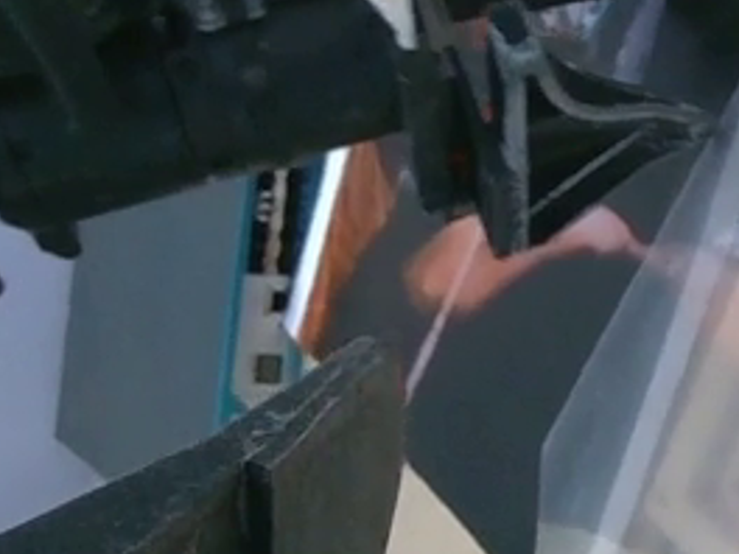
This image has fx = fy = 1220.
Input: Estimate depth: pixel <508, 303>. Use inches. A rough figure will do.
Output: approx. 20 inches
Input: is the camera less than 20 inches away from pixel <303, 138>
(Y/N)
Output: Y
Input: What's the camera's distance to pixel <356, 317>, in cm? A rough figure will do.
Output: approx. 62 centimetres
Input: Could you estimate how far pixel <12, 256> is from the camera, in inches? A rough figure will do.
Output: approx. 36 inches
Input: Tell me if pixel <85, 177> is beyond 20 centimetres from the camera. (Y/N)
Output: Y
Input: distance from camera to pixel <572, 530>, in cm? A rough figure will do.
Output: approx. 46 centimetres
